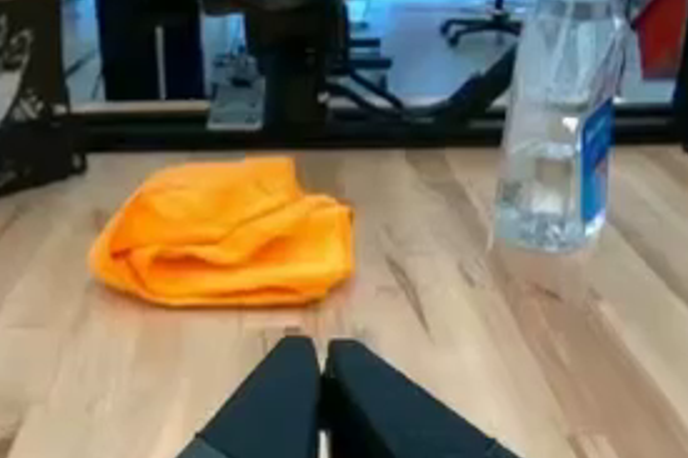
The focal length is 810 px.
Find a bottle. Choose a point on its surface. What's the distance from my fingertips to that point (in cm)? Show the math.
Where the fingertips would meet: pixel (327, 378), depth ~ 11.0 cm
Bottle: pixel (561, 53), depth ~ 44.7 cm
Forward = object depth - fingertip depth = 44.7 - 11.0 = 33.7 cm
Right of the fingertips ~ 16.1 cm
Down from the fingertips ~ -12.0 cm
Total distance = sqrt(forward**2 + right**2 + down**2) = sqrt(33.7**2 + 16.1**2 + (-12.0)**2) = 39.2 cm
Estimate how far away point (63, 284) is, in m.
0.51
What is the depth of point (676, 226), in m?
0.56
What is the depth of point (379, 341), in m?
0.44
